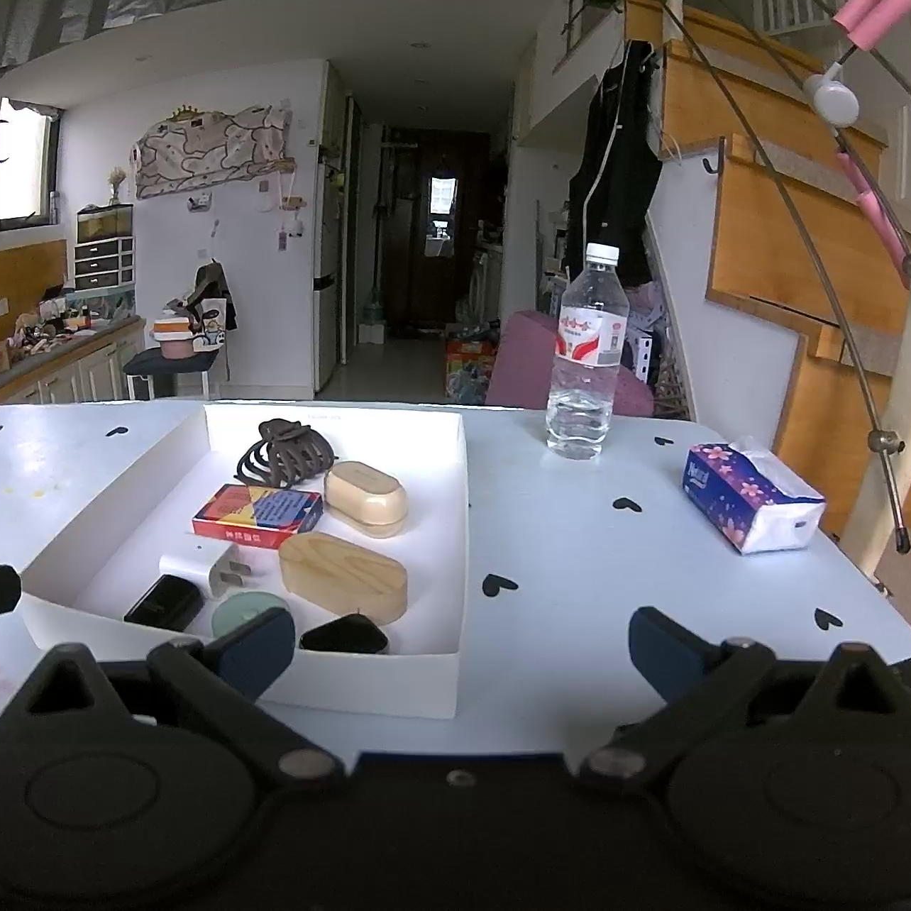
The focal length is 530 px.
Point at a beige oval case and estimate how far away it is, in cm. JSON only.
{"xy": [362, 496], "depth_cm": 36.4}
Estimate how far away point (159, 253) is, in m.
2.337
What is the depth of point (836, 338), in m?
0.437
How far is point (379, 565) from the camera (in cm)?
31.5
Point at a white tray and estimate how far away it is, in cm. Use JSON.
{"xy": [101, 563], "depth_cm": 30.9}
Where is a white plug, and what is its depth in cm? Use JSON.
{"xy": [208, 563], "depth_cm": 29.1}
